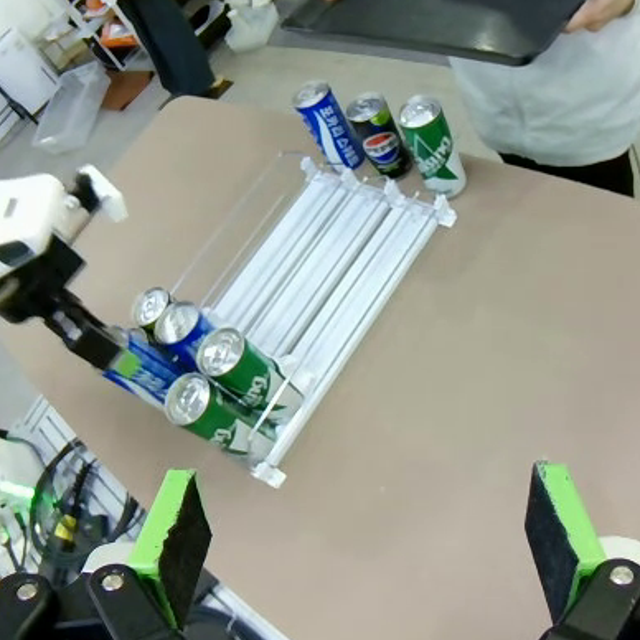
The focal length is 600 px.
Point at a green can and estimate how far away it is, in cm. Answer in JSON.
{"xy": [226, 357], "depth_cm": 54.3}
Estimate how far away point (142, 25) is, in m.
2.29
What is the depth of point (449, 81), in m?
2.23
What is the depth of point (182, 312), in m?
0.60
